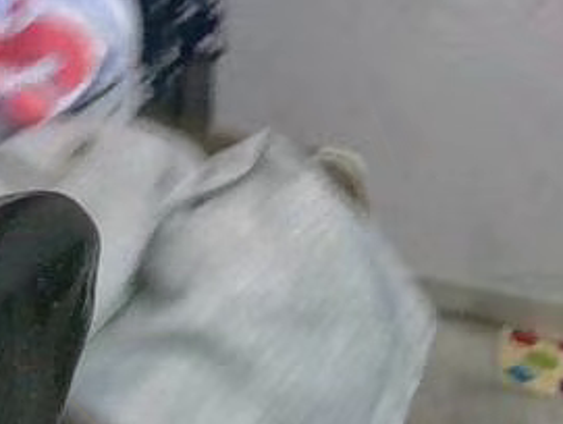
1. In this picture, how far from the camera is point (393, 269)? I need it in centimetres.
40.4 cm
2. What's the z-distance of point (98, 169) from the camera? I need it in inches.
12.3 in
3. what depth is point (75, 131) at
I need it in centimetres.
34.0 cm
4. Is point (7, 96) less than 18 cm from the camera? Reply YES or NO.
NO
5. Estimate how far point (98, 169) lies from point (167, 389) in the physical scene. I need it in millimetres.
87 mm
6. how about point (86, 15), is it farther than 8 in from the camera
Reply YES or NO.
YES
